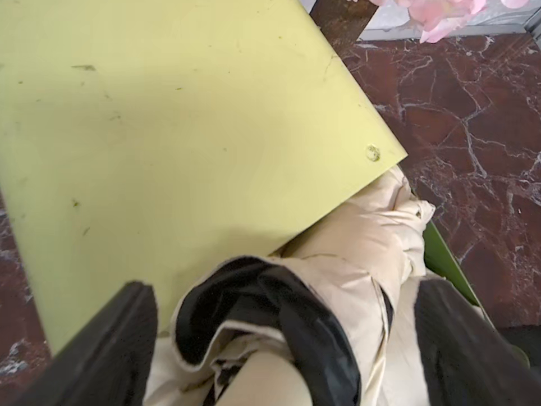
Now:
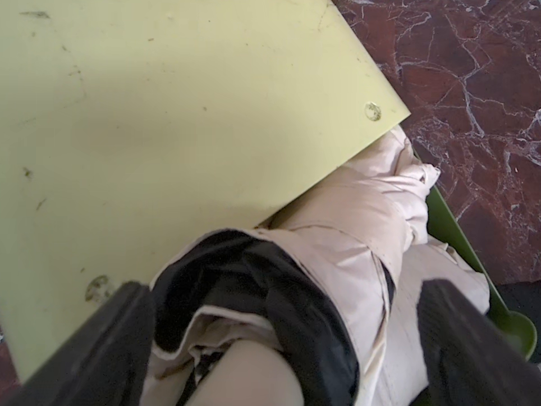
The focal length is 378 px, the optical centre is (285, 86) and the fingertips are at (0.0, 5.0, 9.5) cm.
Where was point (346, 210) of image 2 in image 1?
[349, 241]
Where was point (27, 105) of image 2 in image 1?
[76, 145]
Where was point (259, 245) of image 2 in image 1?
[272, 269]
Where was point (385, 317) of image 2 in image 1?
[385, 337]
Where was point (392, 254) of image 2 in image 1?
[390, 281]
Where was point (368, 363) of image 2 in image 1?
[369, 378]
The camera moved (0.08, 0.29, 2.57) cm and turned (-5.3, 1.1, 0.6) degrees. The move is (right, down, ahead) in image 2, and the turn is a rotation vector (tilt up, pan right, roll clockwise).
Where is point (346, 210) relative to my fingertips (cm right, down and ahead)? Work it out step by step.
In image 1: (349, 241)
Lens distortion: small
Corrected for the turn = (349, 241) rotated by (5.3, -1.1, -0.6) degrees = (341, 201)
Disparity in y = 201 - 210 = -9 px, too small to triangulate
Estimated depth ~ 15.7 cm
Right of the camera ~ 2.6 cm
Down from the camera ~ 4.8 cm
Offset = (right, down, depth) - fingertips = (2.6, 4.8, 15.7) - (0.0, 5.0, 9.5) = (2.6, -0.2, 6.2) cm
Between the fingers? no
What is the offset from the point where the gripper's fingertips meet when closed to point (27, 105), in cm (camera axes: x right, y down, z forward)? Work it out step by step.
In image 1: (76, 145)
Lens distortion: small
Corrected for the turn = (76, 145) rotated by (5.3, -1.1, -0.6) degrees = (69, 112)
Disparity in x = 69 - 27 = 42 px
Pixels from centre = 69 - 285 = -216 px
Depth = (focal length * move right - pixels from centre * move ahead) / disparity = (378 * 0.08 - (-216) * 2.57) / 42 = (30.24 - (-555.12)) / 42 = 585.36 / 42 = 13.9 cm
Right of the camera = (x - centre x) * depth / focal length = (27 - 285) * 13.9 / 378 = -9.5 cm
Down from the camera = (y - centre y) * depth / focal length = (105 - 86) * 13.9 / 378 = 0.7 cm
Offset = (right, down, depth) - fingertips = (-9.5, 0.7, 13.9) - (0.0, 5.0, 9.5) = (-9.5, -4.3, 4.4) cm
Between the fingers? no
